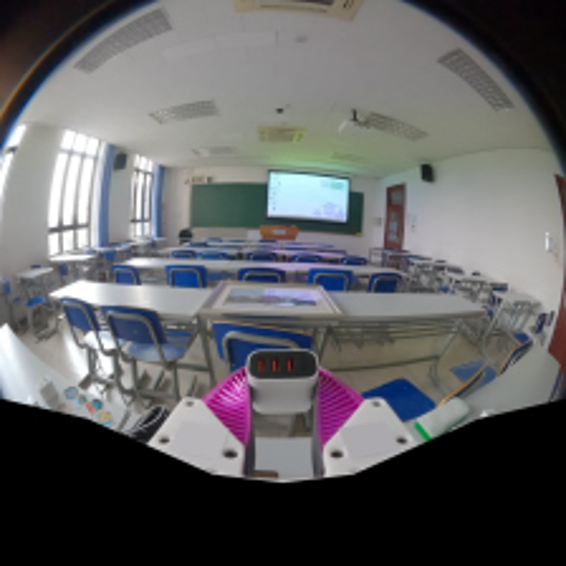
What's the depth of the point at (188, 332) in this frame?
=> 138.2 centimeters.
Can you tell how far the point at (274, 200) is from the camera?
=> 641.0 centimeters.
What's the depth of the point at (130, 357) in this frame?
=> 100.7 centimeters.
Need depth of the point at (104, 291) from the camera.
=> 103.7 centimeters.
